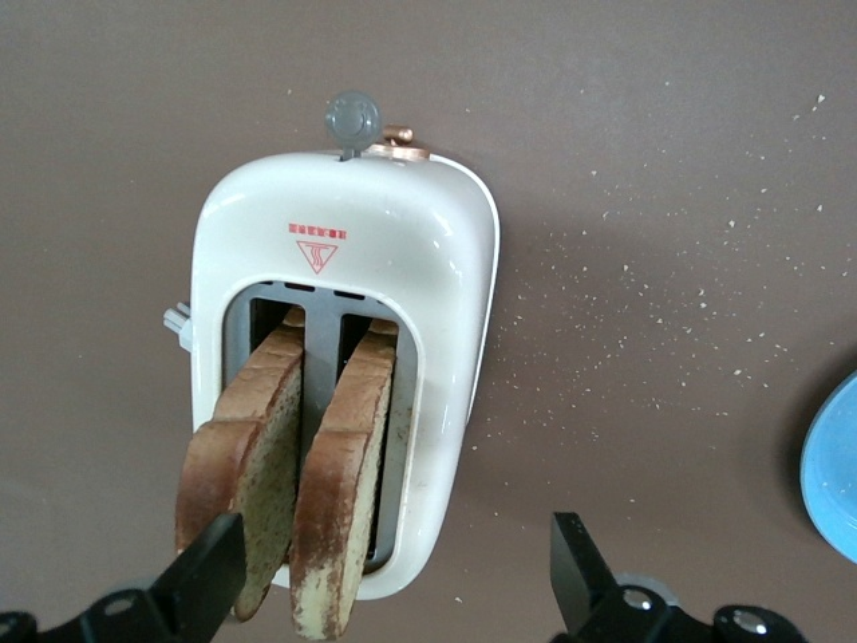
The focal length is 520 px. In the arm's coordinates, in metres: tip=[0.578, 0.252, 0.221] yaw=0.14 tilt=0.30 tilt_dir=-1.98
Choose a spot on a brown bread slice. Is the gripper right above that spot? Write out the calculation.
Brown bread slice: at (335, 509)
Spot straight below the gripper: (433, 420)
Offset right in the image ~ -0.022 m
Offset up in the image ~ 0.003 m
Image right, in the arm's axes = (cos(yaw), sin(yaw)) = (cos(0.14), sin(0.14)) = (0.990, 0.140)
Image up, in the arm's axes = (-sin(yaw), cos(yaw)) = (-0.140, 0.990)
Move = offset right * image right + offset up * image up = -0.022 * (0.990, 0.140) + 0.003 * (-0.140, 0.990) = (-0.022, 0.000) m
New position = tip + move = (0.578, 0.252) + (-0.022, 0.000) = (0.556, 0.252) m
Length of the move = sqrt((-0.022)**2 + 0.000**2) = 0.022 m
Lined up (within 0.02 m)? 0.022 >= 0.02, so no
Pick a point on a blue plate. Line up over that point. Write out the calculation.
Blue plate: at (828, 462)
Spot straight below the gripper: (433, 420)
Offset right in the image ~ 0.253 m
Offset up in the image ~ -0.102 m
Image right, in the arm's axes = (cos(yaw), sin(yaw)) = (cos(0.14), sin(0.14)) = (0.990, 0.140)
Image up, in the arm's axes = (-sin(yaw), cos(yaw)) = (-0.140, 0.990)
Move = offset right * image right + offset up * image up = 0.253 * (0.990, 0.140) + (-0.102) * (-0.140, 0.990) = (0.265, -0.066) m
New position = tip + move = (0.578, 0.252) + (0.265, -0.066) = (0.843, 0.186) m
Length of the move = sqrt(0.265**2 + (-0.066)**2) = 0.273 m
Lined up already (within 0.02 m)? 0.273 >= 0.02, so no
